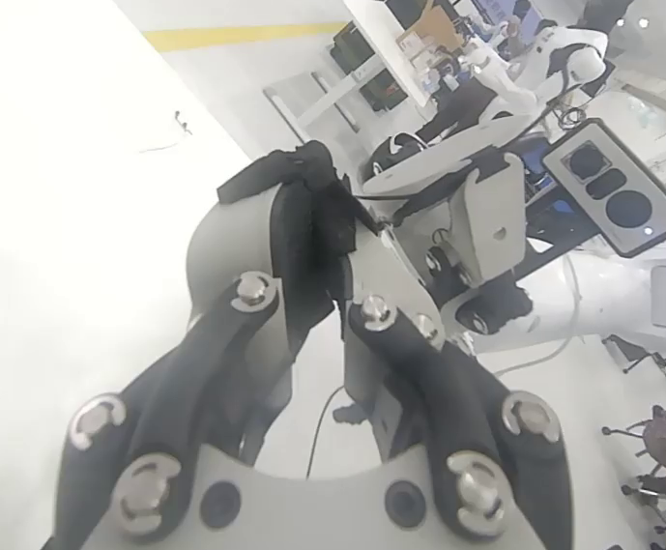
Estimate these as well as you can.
far object the spot at pixel (320, 15) vs the spot at pixel (129, 309): The spot at pixel (320, 15)
measured depth of the spot at pixel (564, 364): 3542 millimetres
camera range to the spot at pixel (209, 104): 1664 millimetres
